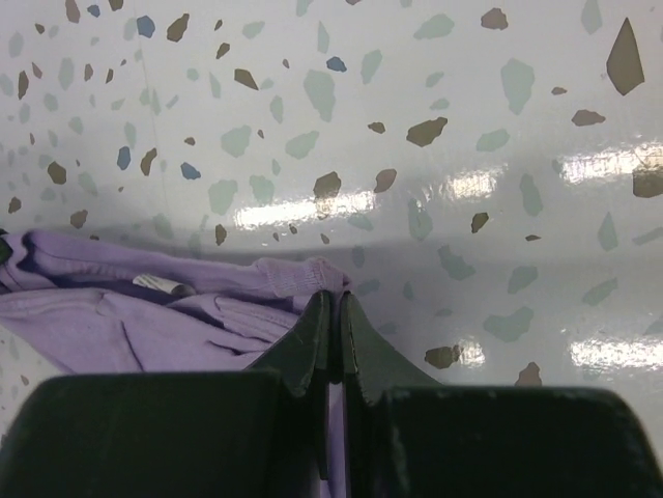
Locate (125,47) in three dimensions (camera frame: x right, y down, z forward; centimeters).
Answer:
(-13.4, -13.0, 25.2)

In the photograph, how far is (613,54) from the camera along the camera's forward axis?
0.155 m

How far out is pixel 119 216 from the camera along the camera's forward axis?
0.901 feet

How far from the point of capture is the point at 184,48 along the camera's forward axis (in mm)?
234

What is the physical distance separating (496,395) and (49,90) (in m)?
0.358

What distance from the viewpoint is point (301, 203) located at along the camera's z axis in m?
0.218

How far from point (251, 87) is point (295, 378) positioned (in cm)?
18.8

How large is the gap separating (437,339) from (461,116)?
0.105 m

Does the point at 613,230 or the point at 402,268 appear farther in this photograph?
the point at 402,268

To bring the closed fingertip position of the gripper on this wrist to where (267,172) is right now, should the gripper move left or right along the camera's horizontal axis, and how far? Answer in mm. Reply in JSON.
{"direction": "left", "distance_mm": 38}

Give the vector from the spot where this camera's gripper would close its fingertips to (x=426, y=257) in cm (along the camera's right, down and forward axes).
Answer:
(4.3, -1.7, 4.6)

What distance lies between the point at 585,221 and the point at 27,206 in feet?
1.235

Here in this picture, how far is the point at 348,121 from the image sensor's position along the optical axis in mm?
202

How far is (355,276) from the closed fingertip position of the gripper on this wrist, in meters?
0.064

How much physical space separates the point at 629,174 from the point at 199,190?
0.216 meters

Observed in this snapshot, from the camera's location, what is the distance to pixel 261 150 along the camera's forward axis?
224mm

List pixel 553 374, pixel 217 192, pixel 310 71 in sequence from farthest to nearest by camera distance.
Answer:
pixel 217 192 > pixel 310 71 > pixel 553 374

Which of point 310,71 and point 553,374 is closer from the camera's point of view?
point 553,374

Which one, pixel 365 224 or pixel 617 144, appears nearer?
pixel 617 144

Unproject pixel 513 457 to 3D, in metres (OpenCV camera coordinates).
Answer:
(0.013, 0.015, 0.030)

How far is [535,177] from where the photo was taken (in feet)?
0.565

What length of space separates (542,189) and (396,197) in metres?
0.064

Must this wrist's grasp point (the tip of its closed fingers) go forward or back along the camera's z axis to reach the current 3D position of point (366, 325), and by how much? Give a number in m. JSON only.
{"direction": "back", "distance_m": 0.038}

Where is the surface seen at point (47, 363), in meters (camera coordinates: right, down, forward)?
(-0.241, 0.089, 0.332)

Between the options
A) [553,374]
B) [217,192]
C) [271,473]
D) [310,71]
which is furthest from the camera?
[217,192]

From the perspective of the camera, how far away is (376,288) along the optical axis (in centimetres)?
20.8

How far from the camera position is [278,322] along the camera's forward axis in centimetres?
17.9
